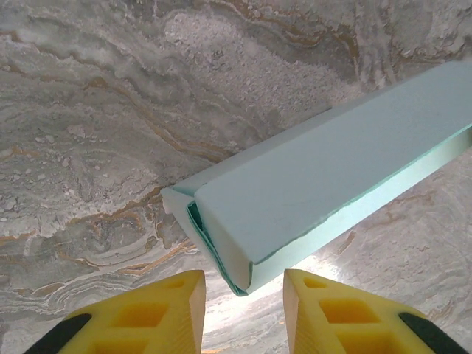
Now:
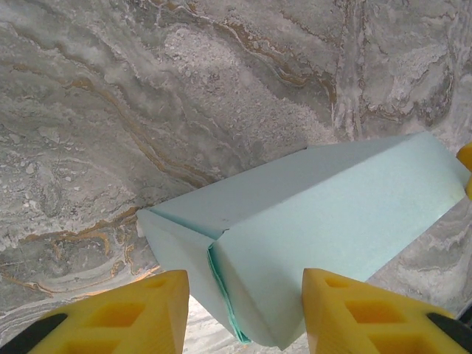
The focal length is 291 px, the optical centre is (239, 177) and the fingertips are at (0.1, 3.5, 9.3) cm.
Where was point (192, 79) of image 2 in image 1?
[196, 60]
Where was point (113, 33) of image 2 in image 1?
[116, 33]
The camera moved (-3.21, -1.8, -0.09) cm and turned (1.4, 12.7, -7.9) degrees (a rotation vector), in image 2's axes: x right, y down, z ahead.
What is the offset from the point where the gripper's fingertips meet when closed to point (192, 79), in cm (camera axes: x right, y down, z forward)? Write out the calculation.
Same point in image 1: (196, 60)
Lens distortion: small
With the camera's turn undone = (196, 60) rotated by (-1.4, -12.7, 7.9) degrees = (145, 53)
Parallax in x = 145 - 192 = -47 px
Pixels from centre = 145 - 239 = -94 px
Depth = (focal length × move right - pixels from centre × move ahead) / parallax = (291 × (-3.21) - (-94) × (-0.09)) / (-47) = (-934.11 - 8.46) / (-47) = -942.57 / (-47) = 20.1 cm
Right of the camera = (x - centre x) × depth / focal length = (192 - 239) × 20.1 / 291 = -3.2 cm
Down from the camera = (y - centre y) × depth / focal length = (79 - 177) × 20.1 / 291 = -6.8 cm
From the fingertips = (right, down, depth) - fingertips = (-3.2, -6.8, 20.1) - (0.1, 3.5, 9.3) = (-3.3, -10.3, 10.8) cm
If I closed now, would that point be between the fingertips? no
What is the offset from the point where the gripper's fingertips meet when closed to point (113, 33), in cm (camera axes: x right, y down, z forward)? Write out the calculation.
Same point in image 1: (116, 33)
Lens distortion: small
With the camera's turn undone = (116, 33) rotated by (-1.4, -12.7, 7.9) degrees = (58, 3)
Parallax in x = 58 - 113 = -55 px
Pixels from centre = 58 - 239 = -181 px
Depth = (focal length × move right - pixels from centre × move ahead) / parallax = (291 × (-3.21) - (-181) × (-0.09)) / (-55) = (-934.11 - 16.29) / (-55) = -950.4 / (-55) = 17.3 cm
Right of the camera ≈ -7.6 cm
Down from the camera ≈ -8.7 cm
From the fingertips = (right, down, depth) - fingertips = (-7.6, -8.7, 17.3) - (0.1, 3.5, 9.3) = (-7.7, -12.2, 8.0) cm
If I closed now, would that point be between the fingertips? no
